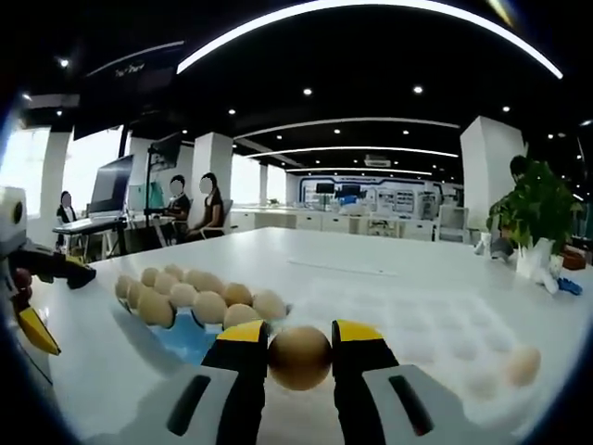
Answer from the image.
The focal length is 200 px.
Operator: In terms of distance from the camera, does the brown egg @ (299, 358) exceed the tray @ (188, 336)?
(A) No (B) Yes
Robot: (A) No
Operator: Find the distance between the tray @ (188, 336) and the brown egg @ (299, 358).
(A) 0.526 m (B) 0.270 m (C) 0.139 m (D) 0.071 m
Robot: (C) 0.139 m
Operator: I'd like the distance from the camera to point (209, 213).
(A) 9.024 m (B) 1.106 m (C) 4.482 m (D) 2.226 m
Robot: (D) 2.226 m
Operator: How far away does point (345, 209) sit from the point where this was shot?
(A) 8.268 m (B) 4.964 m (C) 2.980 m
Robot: (C) 2.980 m
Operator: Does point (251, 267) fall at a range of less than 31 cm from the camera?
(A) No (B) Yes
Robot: (A) No
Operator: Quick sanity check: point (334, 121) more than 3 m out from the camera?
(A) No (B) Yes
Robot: (B) Yes
